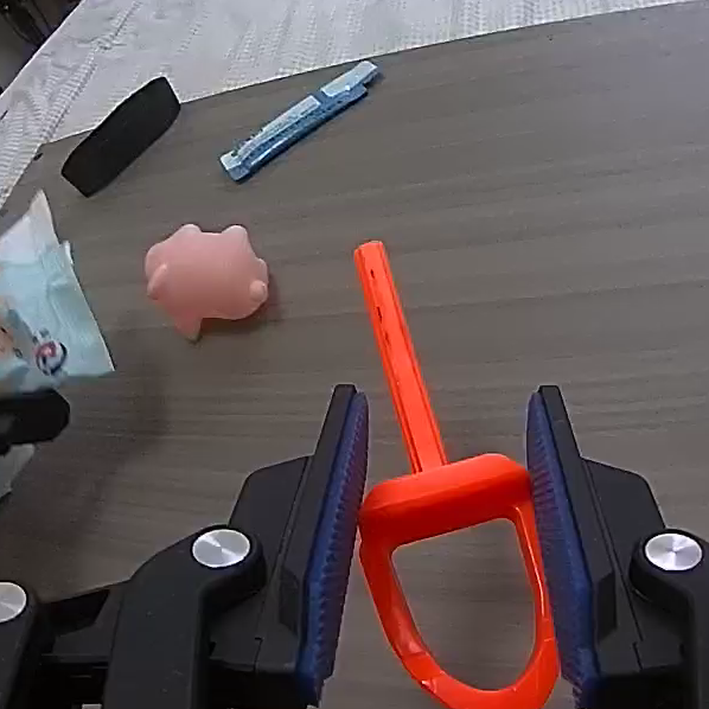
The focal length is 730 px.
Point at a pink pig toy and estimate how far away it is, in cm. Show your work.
Position in the image: (199, 274)
Edges: (178, 230), (229, 319)
Span in the image = sqrt((229 - 178)^2 + (319 - 230)^2) = 103 px
Actual span ≈ 3.6 cm
Distance = focal length * actual span / span in the image = 730 * 3.6 / 103 = 25.5 cm
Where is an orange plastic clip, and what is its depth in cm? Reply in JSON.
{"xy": [483, 487], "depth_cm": 11.5}
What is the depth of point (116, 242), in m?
0.318
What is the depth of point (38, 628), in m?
0.060
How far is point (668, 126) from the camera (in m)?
0.249
